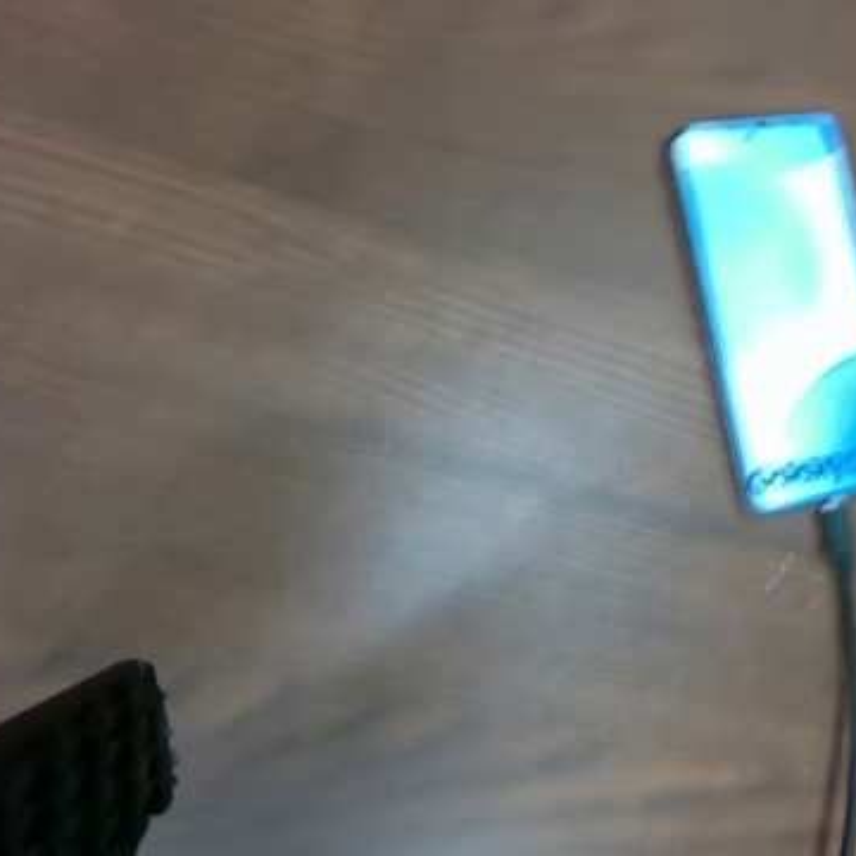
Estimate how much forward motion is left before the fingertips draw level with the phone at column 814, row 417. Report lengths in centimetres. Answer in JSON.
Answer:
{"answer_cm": 20.7}
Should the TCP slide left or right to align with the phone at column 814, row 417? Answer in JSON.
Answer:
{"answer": "right"}
